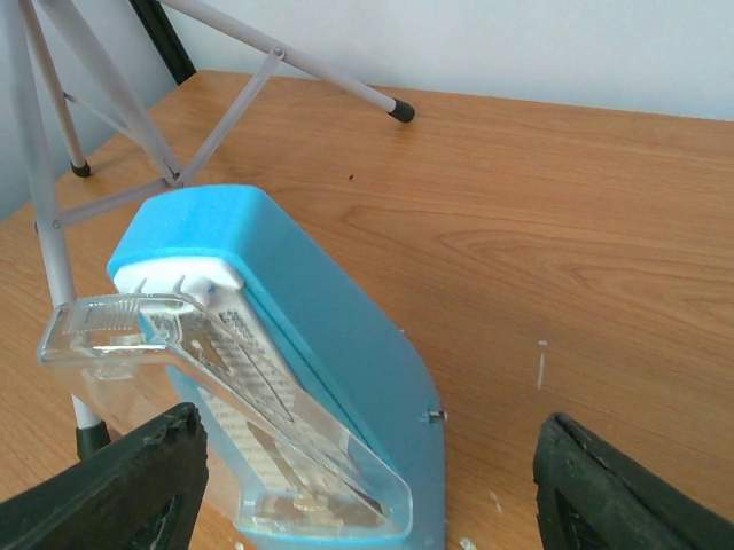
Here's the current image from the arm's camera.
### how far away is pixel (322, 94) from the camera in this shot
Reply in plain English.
Maybe 548 mm.

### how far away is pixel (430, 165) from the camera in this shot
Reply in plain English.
Maybe 414 mm.

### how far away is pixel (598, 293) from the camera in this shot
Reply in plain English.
Maybe 292 mm.

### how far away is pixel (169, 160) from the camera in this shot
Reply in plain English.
Maybe 390 mm.

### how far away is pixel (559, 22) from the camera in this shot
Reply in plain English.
Maybe 383 mm.

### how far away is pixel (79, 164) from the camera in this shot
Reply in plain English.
Maybe 534 mm.

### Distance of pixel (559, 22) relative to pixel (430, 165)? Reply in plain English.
The distance is about 162 mm.

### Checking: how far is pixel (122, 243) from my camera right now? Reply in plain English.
I'd estimate 114 mm.

